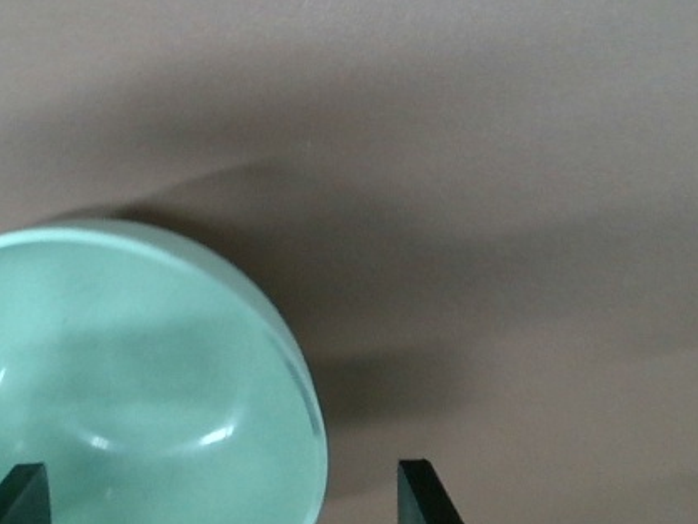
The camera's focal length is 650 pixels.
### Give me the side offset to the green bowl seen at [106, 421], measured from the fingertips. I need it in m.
0.049 metres to the left to line up with the green bowl seen at [106, 421].

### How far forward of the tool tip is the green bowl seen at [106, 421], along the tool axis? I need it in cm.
Around 7.6 centimetres forward.

